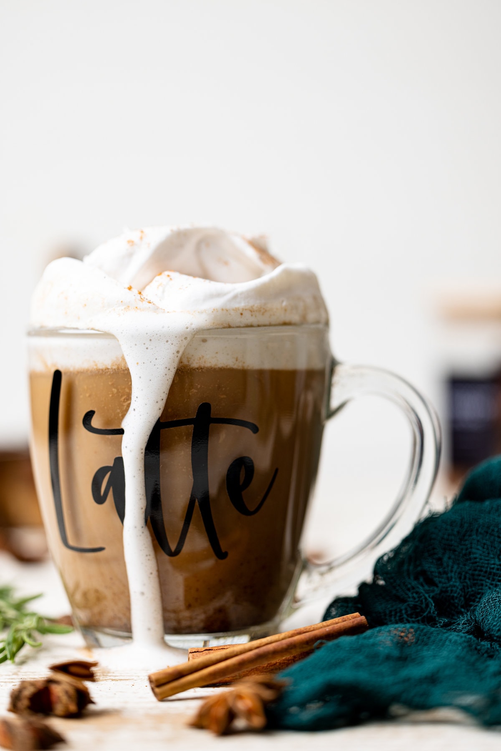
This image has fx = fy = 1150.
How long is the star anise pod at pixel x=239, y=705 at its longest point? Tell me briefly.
I'd say 26mm.
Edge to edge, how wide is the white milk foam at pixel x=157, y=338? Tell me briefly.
Maybe 90mm.
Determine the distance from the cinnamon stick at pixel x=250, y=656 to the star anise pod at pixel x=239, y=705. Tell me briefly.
It's about 28mm.
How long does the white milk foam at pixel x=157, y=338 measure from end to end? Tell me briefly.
Looks like 129mm.
